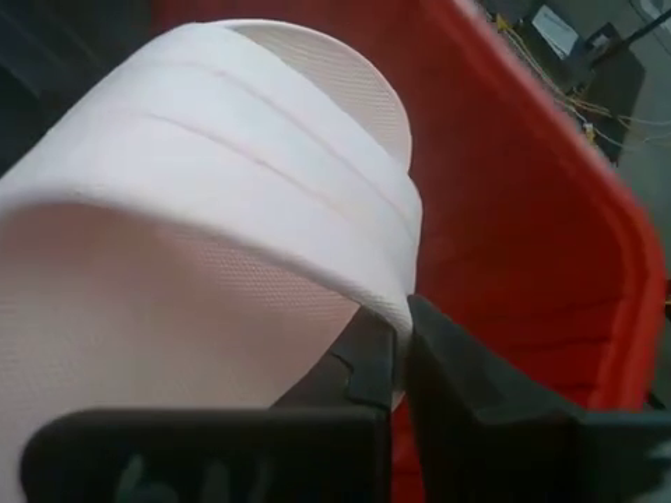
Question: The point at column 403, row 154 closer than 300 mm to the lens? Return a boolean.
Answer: True

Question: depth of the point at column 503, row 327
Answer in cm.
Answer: 32.9

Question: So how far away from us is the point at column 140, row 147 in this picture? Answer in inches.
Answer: 3.4

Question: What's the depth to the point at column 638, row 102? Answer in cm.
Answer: 299.8

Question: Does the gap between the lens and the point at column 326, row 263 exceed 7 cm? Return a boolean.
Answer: True

